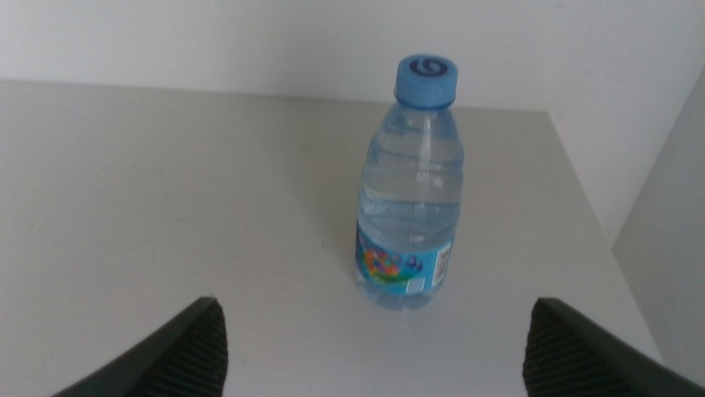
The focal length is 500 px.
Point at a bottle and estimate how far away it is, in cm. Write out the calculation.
Position in the image: (412, 172)
Opposite edges: (362, 177), (460, 187)
Apparent span = √((460 − 362)² + (187 − 177)²) = 99 px
Physical span ≈ 5.8 cm
Distance = focal length × physical span ÷ apparent span = 500 × 5.8 ÷ 99 = 29.3 cm
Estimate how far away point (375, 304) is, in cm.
34.7
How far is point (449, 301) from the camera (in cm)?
35.2
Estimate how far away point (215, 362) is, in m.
0.110
